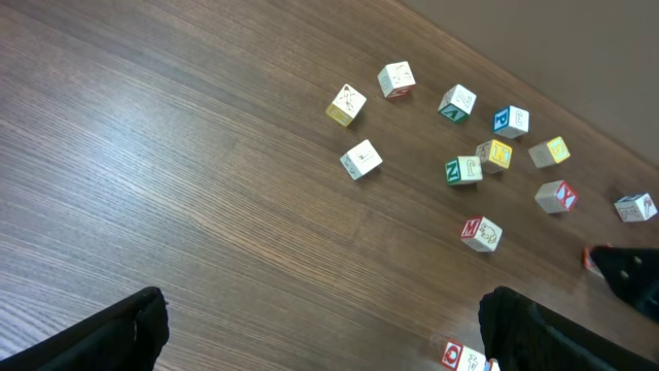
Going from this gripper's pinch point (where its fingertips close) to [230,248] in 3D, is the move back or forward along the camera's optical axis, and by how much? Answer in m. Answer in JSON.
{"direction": "forward", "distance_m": 0.239}

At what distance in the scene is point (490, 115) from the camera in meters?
0.455

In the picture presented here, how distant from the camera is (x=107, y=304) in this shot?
0.978 feet

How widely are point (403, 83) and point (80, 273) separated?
0.380 metres

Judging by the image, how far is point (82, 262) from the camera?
0.299 meters

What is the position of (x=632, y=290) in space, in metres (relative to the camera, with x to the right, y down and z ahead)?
(0.319, 0.109, 0.349)

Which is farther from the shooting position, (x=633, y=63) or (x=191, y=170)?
(x=633, y=63)

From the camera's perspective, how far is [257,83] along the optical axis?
1.236 feet

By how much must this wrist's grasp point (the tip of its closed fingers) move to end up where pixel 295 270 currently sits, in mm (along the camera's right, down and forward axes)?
(-35, 54, 252)

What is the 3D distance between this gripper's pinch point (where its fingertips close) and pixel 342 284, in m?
0.272

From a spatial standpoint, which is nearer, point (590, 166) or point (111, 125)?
point (111, 125)

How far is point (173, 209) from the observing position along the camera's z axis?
0.328 metres

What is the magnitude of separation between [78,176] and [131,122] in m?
0.070

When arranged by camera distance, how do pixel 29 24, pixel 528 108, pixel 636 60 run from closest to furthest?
pixel 29 24
pixel 636 60
pixel 528 108

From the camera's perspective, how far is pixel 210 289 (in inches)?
12.71

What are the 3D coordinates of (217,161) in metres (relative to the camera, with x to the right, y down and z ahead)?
(-0.117, -0.026, 0.348)

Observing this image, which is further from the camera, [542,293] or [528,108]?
[528,108]

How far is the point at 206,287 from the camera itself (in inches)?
12.69

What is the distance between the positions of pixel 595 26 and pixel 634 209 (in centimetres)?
25.8

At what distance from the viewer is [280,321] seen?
13.14 inches

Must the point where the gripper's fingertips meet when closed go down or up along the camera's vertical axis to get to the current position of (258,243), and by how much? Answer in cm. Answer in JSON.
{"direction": "down", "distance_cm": 2.5}

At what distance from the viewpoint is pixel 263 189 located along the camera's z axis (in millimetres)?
355

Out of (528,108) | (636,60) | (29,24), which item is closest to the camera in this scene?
(29,24)

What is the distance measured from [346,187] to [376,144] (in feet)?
0.215

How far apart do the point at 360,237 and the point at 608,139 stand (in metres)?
0.432

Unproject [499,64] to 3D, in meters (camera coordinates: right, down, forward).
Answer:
(0.244, -0.175, 0.476)

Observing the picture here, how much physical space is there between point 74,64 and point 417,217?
1.305 ft
